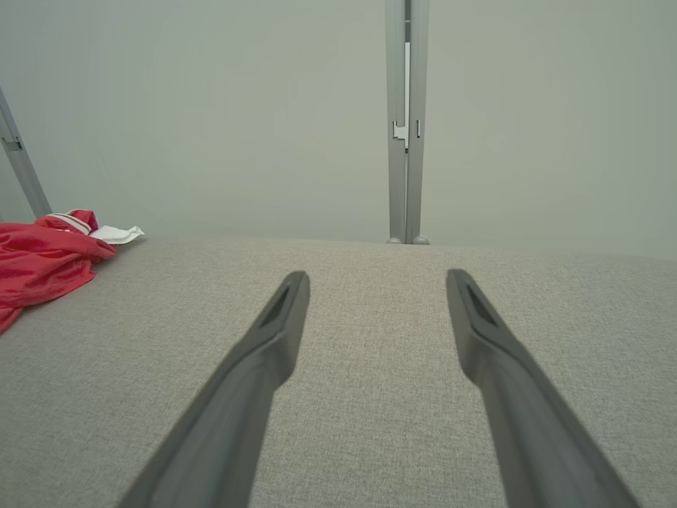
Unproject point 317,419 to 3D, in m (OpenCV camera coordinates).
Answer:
(-0.013, 0.113, 0.240)

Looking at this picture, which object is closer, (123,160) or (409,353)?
(409,353)

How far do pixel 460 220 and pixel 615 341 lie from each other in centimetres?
45.9

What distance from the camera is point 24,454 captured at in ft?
0.778

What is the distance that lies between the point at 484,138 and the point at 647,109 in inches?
10.18

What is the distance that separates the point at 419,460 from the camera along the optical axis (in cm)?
20.8

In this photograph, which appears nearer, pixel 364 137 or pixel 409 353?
pixel 409 353

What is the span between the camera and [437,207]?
0.712 m

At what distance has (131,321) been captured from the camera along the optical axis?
0.356 m

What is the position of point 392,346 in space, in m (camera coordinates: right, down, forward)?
(0.046, 0.078, 0.291)

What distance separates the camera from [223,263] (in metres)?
0.453

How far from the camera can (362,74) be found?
2.048 feet

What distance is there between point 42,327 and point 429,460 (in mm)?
382

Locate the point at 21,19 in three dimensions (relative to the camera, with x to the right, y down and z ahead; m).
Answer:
(-0.619, -0.458, 0.685)

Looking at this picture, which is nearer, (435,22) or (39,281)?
(39,281)

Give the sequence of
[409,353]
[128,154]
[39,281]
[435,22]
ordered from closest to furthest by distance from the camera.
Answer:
[409,353] < [39,281] < [435,22] < [128,154]

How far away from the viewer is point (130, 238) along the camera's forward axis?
0.513 m

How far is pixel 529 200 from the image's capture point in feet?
2.137

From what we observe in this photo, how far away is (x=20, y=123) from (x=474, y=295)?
3.485 feet

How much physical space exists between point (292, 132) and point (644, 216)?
688 millimetres

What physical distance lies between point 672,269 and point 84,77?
1.032 meters

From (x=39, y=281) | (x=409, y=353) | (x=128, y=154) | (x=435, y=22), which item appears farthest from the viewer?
(x=128, y=154)

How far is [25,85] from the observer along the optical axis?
74.8 centimetres
